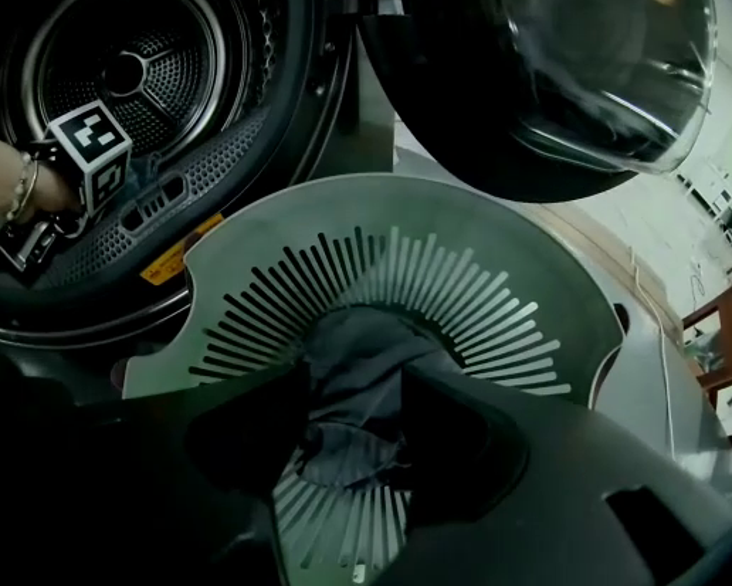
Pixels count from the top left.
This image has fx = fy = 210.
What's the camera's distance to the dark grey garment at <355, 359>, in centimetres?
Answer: roughly 25.2 centimetres
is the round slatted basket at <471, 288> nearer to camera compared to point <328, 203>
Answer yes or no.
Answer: no
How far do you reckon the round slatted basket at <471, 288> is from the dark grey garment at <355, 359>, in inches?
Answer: roughly 6.2 inches
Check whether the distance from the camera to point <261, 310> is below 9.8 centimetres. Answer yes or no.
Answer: no
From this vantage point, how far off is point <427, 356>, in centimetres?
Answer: roughly 24.0 centimetres
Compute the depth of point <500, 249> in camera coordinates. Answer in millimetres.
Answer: roughly 171 millimetres
